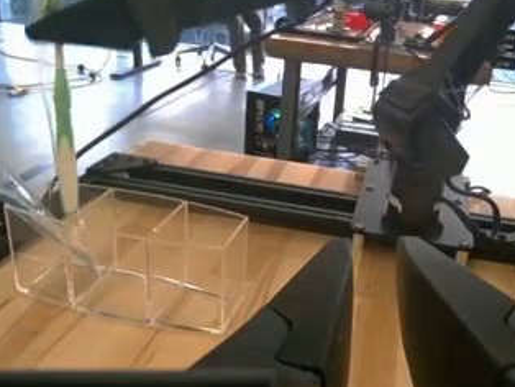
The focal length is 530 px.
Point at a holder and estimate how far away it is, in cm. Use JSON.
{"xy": [164, 277], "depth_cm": 47.1}
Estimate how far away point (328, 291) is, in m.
0.078
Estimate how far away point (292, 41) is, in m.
1.760
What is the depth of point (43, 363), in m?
0.367
